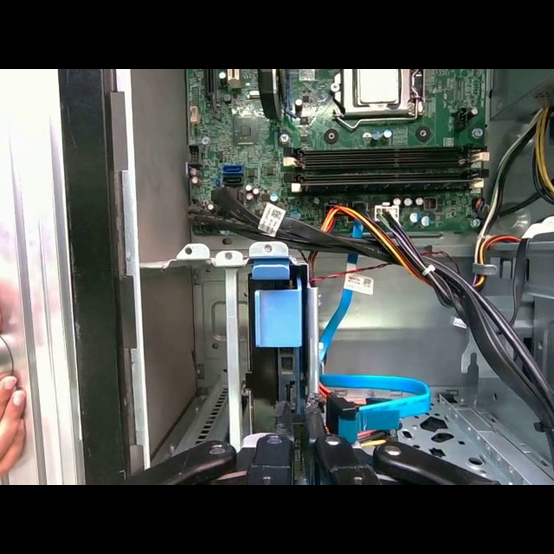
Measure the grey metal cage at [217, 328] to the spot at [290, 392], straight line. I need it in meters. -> Approximately 0.161 m
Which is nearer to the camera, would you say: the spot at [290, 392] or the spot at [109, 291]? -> The spot at [109, 291]
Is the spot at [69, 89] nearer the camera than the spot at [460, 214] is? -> Yes
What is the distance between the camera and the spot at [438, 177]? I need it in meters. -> Approximately 0.274 m
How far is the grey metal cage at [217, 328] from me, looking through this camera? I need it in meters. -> Approximately 0.313 m
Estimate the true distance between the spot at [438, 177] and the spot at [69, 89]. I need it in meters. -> Approximately 0.255 m
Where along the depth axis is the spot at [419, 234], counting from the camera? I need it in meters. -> Approximately 0.293 m
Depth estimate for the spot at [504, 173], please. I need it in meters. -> Approximately 0.274 m
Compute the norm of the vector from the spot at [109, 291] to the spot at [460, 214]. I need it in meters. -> Approximately 0.271 m
